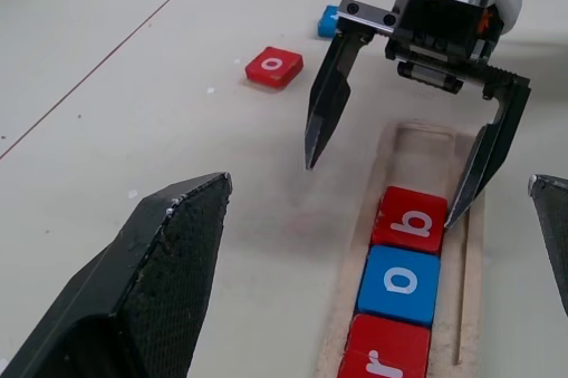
Q: Would the small blue square at (398, 288) make it through a 70 mm-wide passage? (yes/no)
A: yes
Q: The red letter block at (275, 67) less wide than 70 mm? (yes/no)
A: yes
Q: what depth is the wooden tray at
(Unit: millimeters)
A: 243 mm or so.
Q: Determine whether the blue block at (326, 25) or the small blue square at (398, 288) is closer to the camera.
A: The closer one is the small blue square.
